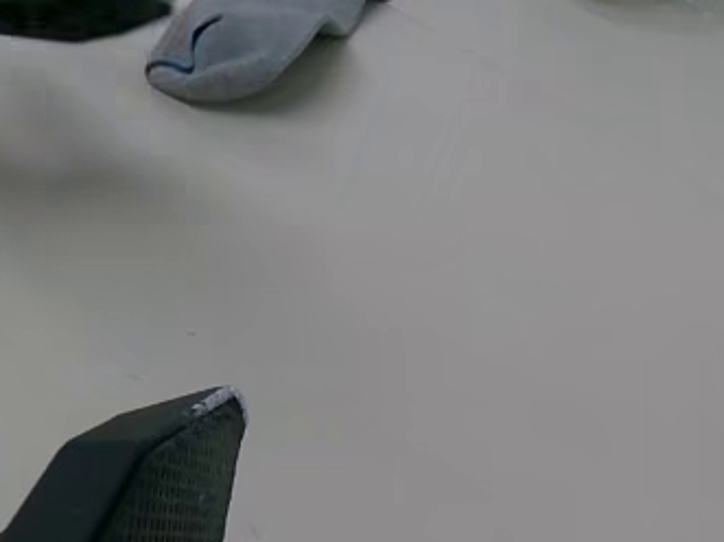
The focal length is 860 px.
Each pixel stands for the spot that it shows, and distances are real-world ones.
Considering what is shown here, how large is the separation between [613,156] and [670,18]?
0.539 feet

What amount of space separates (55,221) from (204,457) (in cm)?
21.5

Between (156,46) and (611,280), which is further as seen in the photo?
(156,46)

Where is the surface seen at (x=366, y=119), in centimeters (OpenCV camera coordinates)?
(0.2, -6.1, 35.2)

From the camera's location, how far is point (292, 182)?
12.30 inches

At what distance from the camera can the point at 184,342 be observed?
0.801ft

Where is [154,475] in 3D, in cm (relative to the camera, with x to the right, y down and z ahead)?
(-1.8, 1.8, 7.6)

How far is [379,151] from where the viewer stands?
333 mm

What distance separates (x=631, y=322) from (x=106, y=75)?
234 millimetres

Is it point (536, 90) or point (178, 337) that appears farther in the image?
point (536, 90)

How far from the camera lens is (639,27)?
0.449 metres

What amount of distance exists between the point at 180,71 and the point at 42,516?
0.307 metres

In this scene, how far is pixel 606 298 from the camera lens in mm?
270

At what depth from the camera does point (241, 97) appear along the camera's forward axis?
355 mm

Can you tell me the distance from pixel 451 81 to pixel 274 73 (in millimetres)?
83

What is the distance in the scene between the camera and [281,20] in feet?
1.208

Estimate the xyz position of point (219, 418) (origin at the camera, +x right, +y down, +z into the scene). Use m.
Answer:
(-0.016, 0.017, 0.096)

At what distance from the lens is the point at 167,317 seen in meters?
0.251

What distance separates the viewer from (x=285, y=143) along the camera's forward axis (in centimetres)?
33.2

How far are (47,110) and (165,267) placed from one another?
0.109 metres
